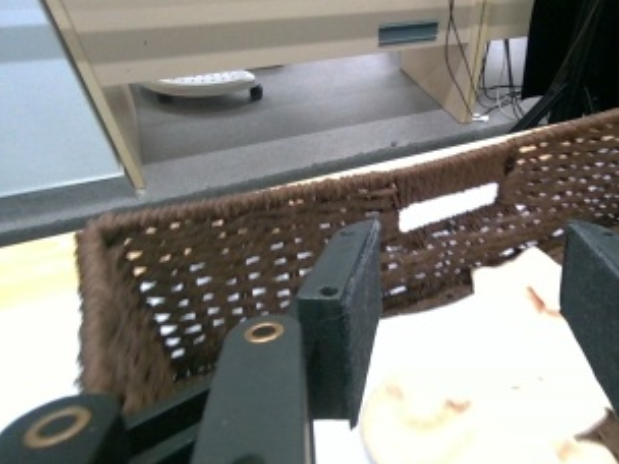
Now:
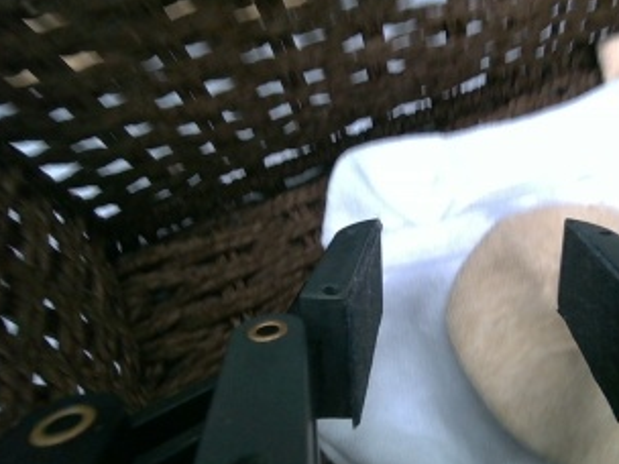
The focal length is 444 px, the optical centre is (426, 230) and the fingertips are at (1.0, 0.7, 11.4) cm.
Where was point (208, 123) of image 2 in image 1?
[244, 294]
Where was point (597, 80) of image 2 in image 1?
[471, 290]
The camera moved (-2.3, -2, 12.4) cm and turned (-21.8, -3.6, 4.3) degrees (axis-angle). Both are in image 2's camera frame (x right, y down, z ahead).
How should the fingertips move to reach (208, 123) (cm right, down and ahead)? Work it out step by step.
In image 1: (244, 294)
Lens distortion: small
Corrected for the turn = (244, 294) rotated by (21.8, 3.6, -4.3) degrees = (273, 136)
Shift in x = 273 - 208 = 65 px
Pixels from centre = 273 - 426 = -153 px
Depth = (focal length * move right - pixels from centre * move ahead) / shift = (444 * (-2.3) - (-153) * 12.4) / 65 = (-1021.2 - (-1897.2)) / 65 = 876 / 65 = 13.5 cm
Right of the camera = (x - centre x) * depth / focal length = (208 - 426) * 13.5 / 444 = -6.6 cm
Down from the camera = (y - centre y) * depth / focal length = (123 - 230) * 13.5 / 444 = -3.3 cm
Offset = (right, down, depth) - fingertips = (-6.6, -3.3, 13.5) - (1.0, 0.7, 11.4) = (-7.6, -4.0, 2.1) cm
Between the fingers? no
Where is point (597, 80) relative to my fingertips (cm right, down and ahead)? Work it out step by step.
In image 1: (471, 290)
Lens distortion: small
Corrected for the turn = (471, 290) rotated by (21.8, 3.6, -4.3) degrees = (499, 113)
Shift in x = 499 - 597 = -98 px
Pixels from centre = 499 - 426 = 73 px
Depth = (focal length * move right - pixels from centre * move ahead) / shift = (444 * (-2.3) - 73 * 12.4) / (-98) = (-1021.2 - 905.2) / (-98) = -1926.4 / (-98) = 19.7 cm
Right of the camera = (x - centre x) * depth / focal length = (597 - 426) * 19.7 / 444 = 7.6 cm
Down from the camera = (y - centre y) * depth / focal length = (80 - 230) * 19.7 / 444 = -6.7 cm
Offset = (right, down, depth) - fingertips = (7.6, -6.7, 19.7) - (1.0, 0.7, 11.4) = (6.6, -7.4, 8.3) cm
Between the fingers? no
